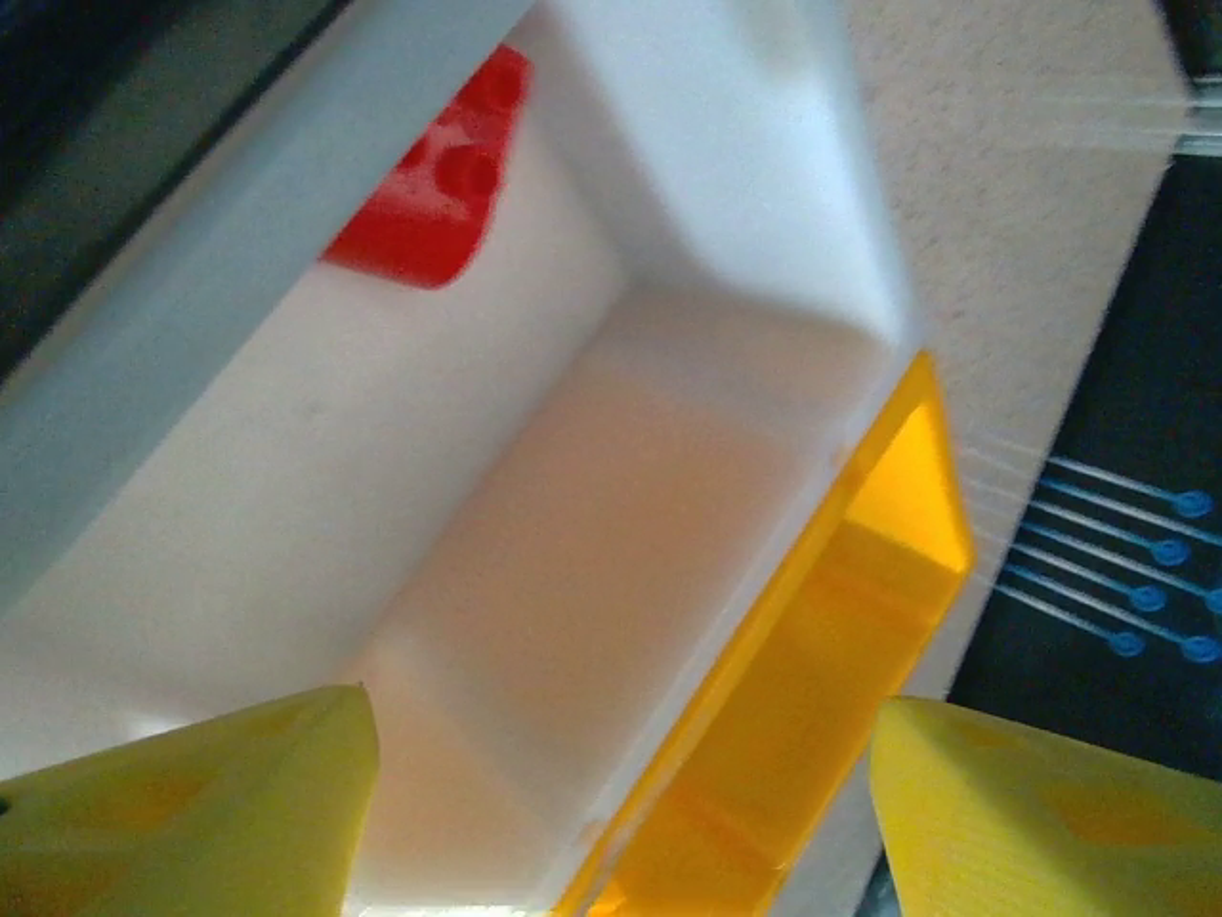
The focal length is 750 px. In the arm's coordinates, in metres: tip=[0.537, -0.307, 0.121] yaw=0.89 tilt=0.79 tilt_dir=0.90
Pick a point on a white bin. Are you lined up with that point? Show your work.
White bin: at (573, 535)
Spot straight below the gripper: (303, 481)
Error right in the image: about 0.044 m
Error up in the image: about -0.017 m
Image right, in the arm's axes = (cos(yaw), sin(yaw)) = (cos(0.89), sin(0.89)) = (0.629, 0.777)
Image up, in the arm's axes = (-sin(yaw), cos(yaw)) = (-0.777, 0.629)
Move = error right * image right + error up * image up = 0.044 * (0.629, 0.777) + (-0.017) * (-0.777, 0.629) = (0.041, 0.023) m
Goal = tip + move = (0.537, -0.307) + (0.041, 0.023) = (0.578, -0.284) m
Distance to move = sqrt(0.041^2 + 0.023^2) = 0.047 m
Lined up (within 0.02 m)? 0.047 >= 0.02, so no
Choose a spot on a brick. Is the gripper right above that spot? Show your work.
Brick: at (430, 191)
Spot straight below the gripper: (303, 481)
Error right in the image: about 0.025 m
Error up in the image: about 0.056 m
Image right, in the arm's axes = (cos(yaw), sin(yaw)) = (cos(0.89), sin(0.89)) = (0.629, 0.777)
Image up, in the arm's axes = (-sin(yaw), cos(yaw)) = (-0.777, 0.629)
Move = error right * image right + error up * image up = 0.025 * (0.629, 0.777) + 0.056 * (-0.777, 0.629) = (-0.028, 0.055) m
Goal = tip + move = (0.537, -0.307) + (-0.028, 0.055) = (0.509, -0.252) m
Distance to move = sqrt((-0.028)^2 + 0.055^2) = 0.062 m
Lined up (within 0.02 m)? 0.062 >= 0.02, so no
